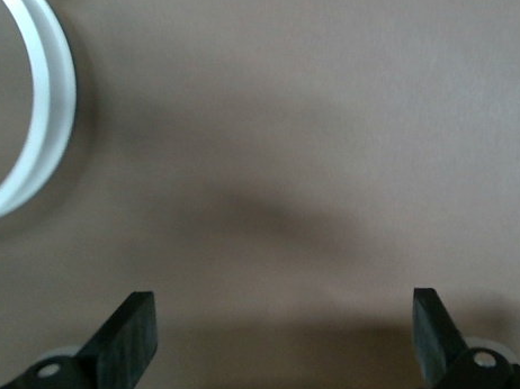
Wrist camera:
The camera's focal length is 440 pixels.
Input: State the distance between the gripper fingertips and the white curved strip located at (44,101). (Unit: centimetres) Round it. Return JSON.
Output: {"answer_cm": 15}
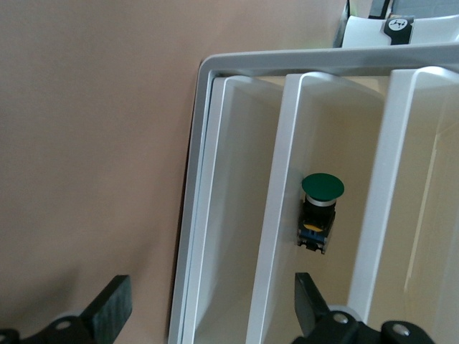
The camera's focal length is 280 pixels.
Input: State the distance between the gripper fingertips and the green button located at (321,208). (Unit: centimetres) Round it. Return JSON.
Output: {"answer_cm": 14}
